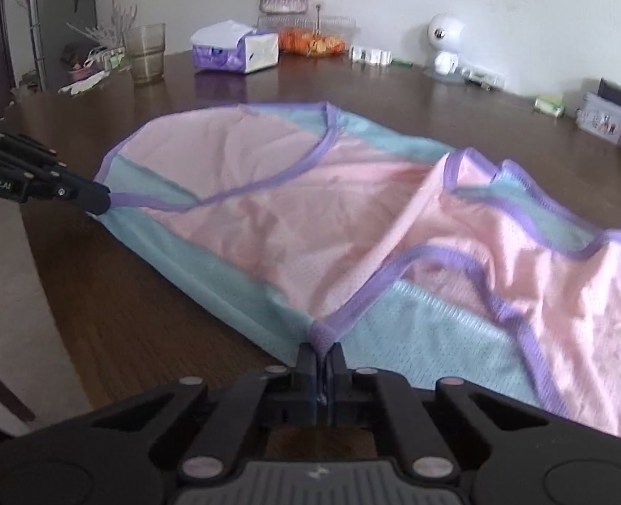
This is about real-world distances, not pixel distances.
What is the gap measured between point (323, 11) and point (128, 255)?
953 mm

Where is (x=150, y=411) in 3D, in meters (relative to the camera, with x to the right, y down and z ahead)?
(-0.034, 0.033, 0.073)

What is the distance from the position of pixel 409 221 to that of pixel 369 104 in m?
0.316

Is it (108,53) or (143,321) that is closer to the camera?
(143,321)

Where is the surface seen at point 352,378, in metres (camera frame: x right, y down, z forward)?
(0.011, 0.033, 0.100)

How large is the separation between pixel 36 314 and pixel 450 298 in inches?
55.20

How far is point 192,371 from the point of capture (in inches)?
6.93

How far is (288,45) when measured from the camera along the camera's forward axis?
0.819 meters

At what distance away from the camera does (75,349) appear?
0.590 ft

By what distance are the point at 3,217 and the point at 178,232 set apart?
209.1 centimetres

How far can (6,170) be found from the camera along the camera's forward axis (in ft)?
0.628

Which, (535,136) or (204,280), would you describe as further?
(535,136)

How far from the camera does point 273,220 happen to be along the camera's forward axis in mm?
261

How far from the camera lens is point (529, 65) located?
24.40 inches

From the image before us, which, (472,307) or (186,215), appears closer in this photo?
(472,307)

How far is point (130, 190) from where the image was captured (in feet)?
1.012

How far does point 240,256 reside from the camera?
23.3 cm

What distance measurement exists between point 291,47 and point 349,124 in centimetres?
53.8

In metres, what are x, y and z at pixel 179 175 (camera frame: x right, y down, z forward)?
(-0.115, -0.067, 0.326)

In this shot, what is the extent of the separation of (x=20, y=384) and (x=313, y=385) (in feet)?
4.078

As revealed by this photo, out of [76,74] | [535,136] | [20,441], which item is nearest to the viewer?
[20,441]

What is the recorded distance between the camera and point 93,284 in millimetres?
221

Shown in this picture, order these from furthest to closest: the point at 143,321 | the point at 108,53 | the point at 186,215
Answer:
the point at 108,53 > the point at 186,215 > the point at 143,321
